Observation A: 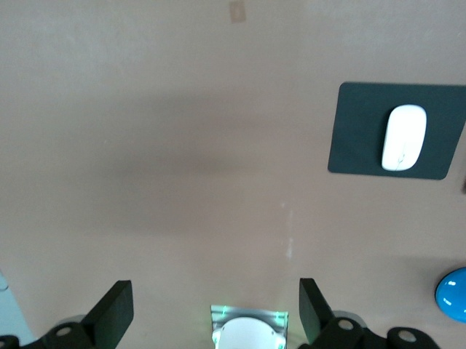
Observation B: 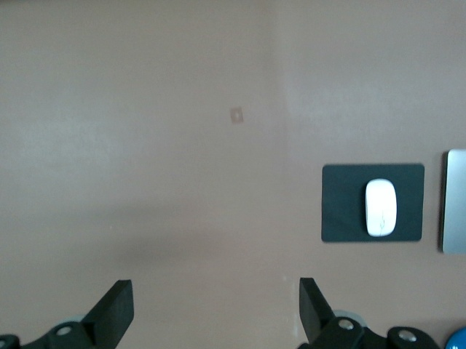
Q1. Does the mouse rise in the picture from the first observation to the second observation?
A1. No

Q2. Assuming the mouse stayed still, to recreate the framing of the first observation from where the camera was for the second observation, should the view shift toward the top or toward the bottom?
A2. Toward the bottom

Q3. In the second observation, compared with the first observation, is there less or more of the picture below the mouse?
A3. Less

